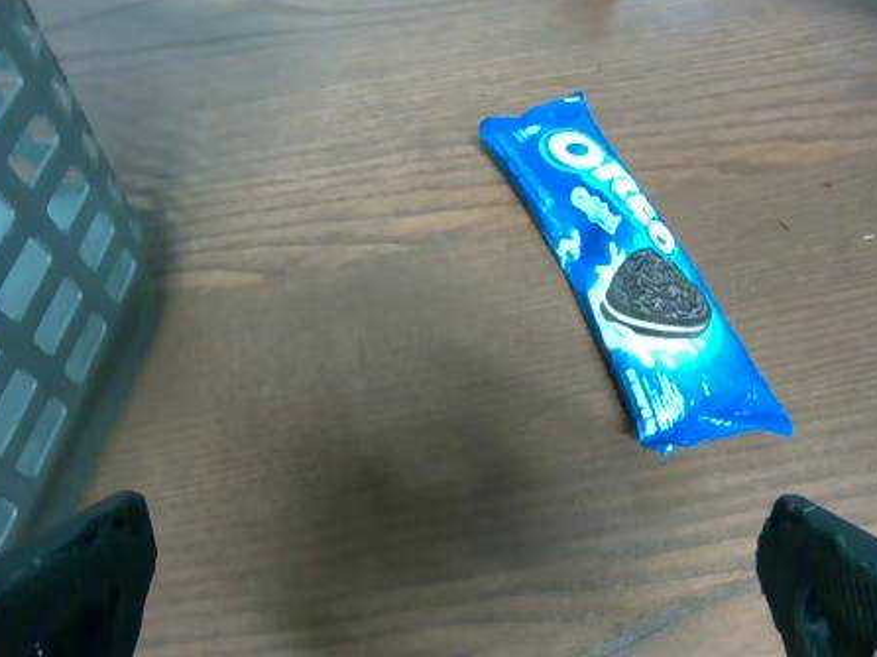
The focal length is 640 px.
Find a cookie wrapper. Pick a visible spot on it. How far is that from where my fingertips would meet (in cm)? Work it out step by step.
Where the fingertips would meet: at (444, 530), depth ≈ 9.5 cm
Cookie wrapper: at (697, 394), depth ≈ 24.2 cm
Forward = object depth - fingertip depth = 24.2 - 9.5 = 14.7 cm
Right of the fingertips ≈ 9.4 cm
Down from the fingertips ≈ 0.1 cm
Total distance = √(forward² + right² + down²) = √(14.7² + 9.4² + 0.1²) = 17.4 cm
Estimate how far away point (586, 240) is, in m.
0.288
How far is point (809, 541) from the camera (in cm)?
8.3
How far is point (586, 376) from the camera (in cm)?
27.5
